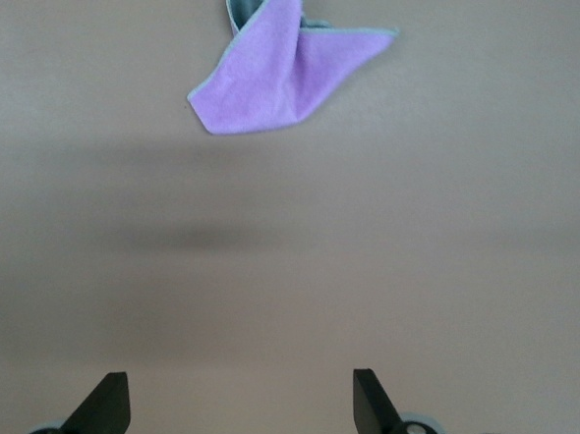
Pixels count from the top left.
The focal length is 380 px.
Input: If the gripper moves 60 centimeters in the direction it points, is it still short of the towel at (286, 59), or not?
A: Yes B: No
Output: B
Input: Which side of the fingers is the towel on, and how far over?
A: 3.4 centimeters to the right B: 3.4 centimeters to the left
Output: A
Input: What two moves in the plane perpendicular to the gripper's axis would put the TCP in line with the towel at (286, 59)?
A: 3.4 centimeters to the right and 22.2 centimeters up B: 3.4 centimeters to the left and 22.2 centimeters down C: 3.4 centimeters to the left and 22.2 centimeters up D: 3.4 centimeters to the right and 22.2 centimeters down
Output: A
